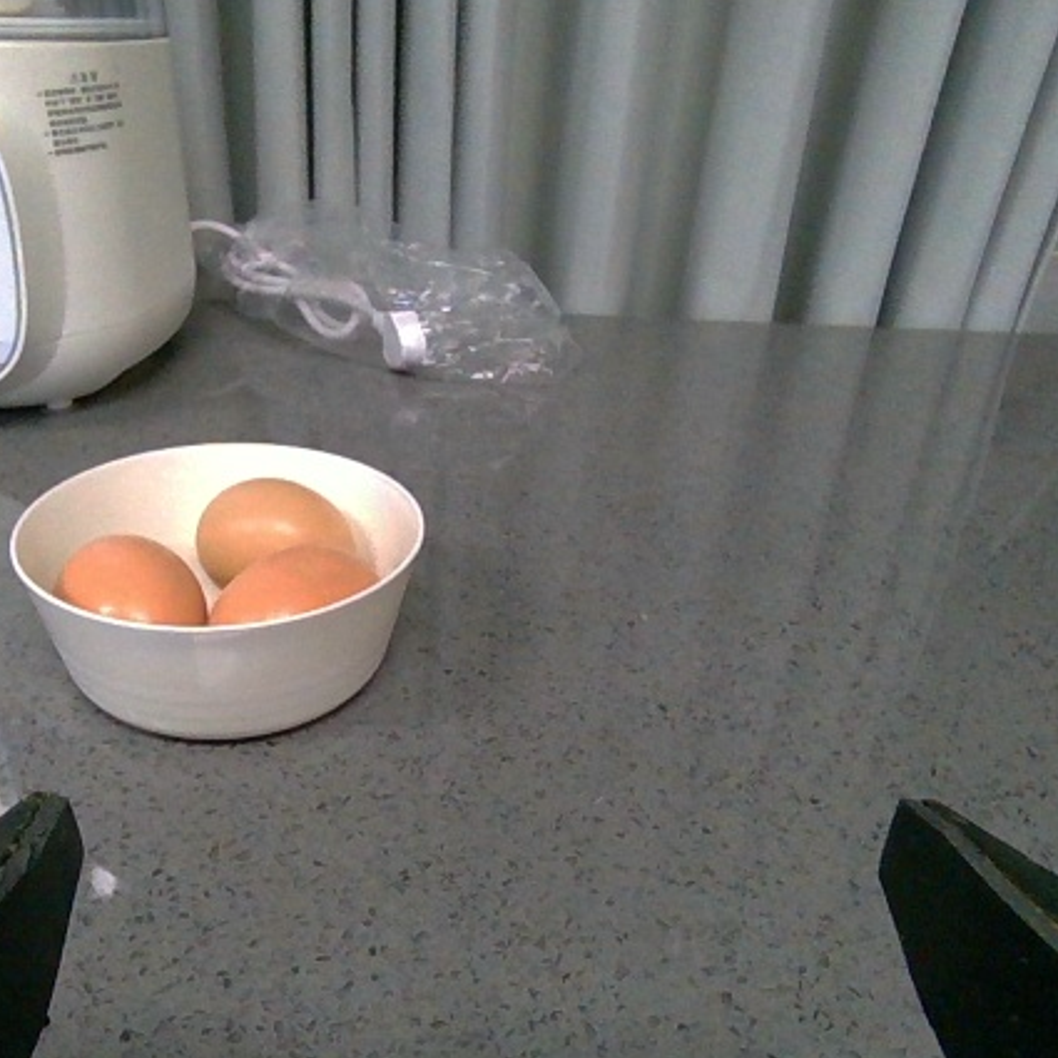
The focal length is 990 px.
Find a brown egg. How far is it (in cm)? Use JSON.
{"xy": [128, 578], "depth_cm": 27.2}
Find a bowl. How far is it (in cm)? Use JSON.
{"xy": [250, 678], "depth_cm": 25.6}
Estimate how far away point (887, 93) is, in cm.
61.2
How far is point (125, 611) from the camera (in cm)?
26.6
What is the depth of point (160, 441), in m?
0.470
